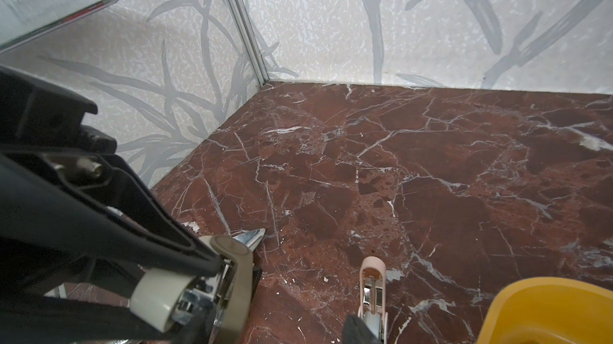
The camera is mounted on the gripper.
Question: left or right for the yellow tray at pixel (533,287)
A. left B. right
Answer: B

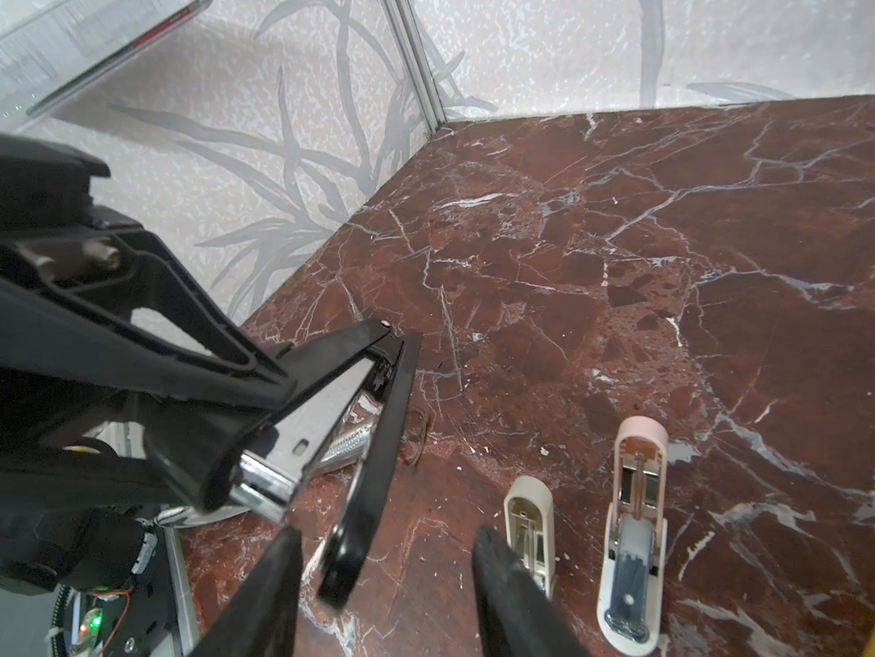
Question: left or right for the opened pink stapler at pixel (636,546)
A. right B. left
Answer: A

